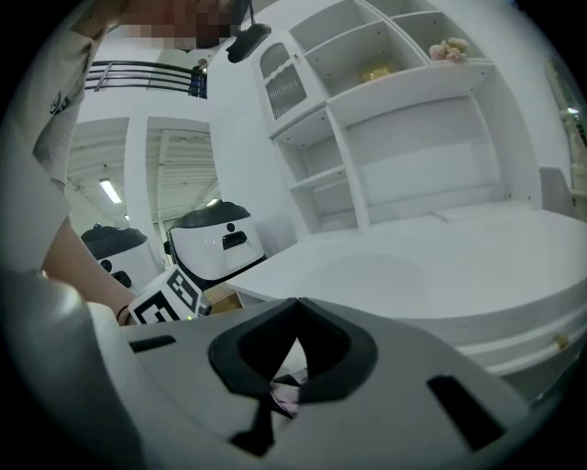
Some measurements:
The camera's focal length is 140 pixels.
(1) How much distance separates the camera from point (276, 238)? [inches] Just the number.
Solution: 42
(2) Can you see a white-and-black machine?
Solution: yes
